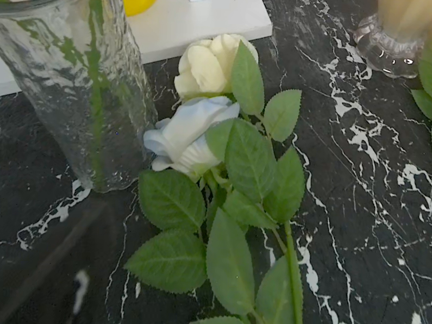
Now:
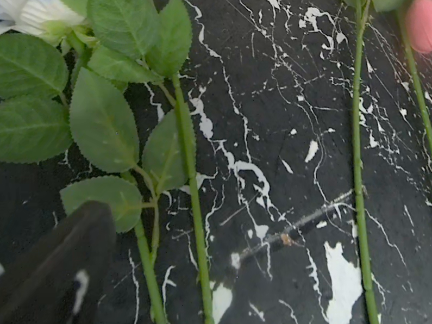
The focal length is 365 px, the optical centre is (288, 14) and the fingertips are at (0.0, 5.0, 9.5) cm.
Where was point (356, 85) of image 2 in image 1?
out of view
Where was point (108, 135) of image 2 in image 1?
[233, 275]
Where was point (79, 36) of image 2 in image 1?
[215, 176]
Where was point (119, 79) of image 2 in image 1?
[244, 222]
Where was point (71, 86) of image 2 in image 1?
[208, 223]
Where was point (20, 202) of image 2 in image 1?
out of view
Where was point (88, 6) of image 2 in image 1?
[226, 152]
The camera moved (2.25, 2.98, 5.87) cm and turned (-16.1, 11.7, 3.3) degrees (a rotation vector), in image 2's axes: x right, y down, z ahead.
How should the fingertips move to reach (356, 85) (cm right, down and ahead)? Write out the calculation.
In image 1: out of view, so can't triangulate
Depth by eye ≈ 27.8 cm
Right of the camera ≈ 5.2 cm
Down from the camera ≈ 5.1 cm
From the fingertips = (right, down, depth) − fingertips = (5.2, 5.1, 27.8) − (0.0, 5.0, 9.5) = (5.2, 0.1, 18.3) cm
Is that point where the fingertips would close? no
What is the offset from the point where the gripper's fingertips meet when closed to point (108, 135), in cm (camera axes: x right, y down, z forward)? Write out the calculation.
In image 1: (233, 275)
Lens distortion: small
Without the rotation = (233, 275) rotated by (16.1, -11.7, -3.3) degrees = (178, 155)
Disparity in x = 178 − 108 = 70 px
Pixels from centre = 178 − 288 = -110 px
Depth = (focal length × move right − pixels from centre × move ahead) ÷ disparity = (365 × 2.25 − (-110) × 5.87) ÷ 70 = (821.25 − (-645.7)) ÷ 70 = 1466.95 ÷ 70 = 21.0 cm
Right of the camera ≈ -10.3 cm
Down from the camera ≈ 6.5 cm
From the fingertips = (right, down, depth) − fingertips = (-10.3, 6.5, 21.0) − (0.0, 5.0, 9.5) = (-10.3, 1.5, 11.5) cm
Is that point where the fingertips would close? no
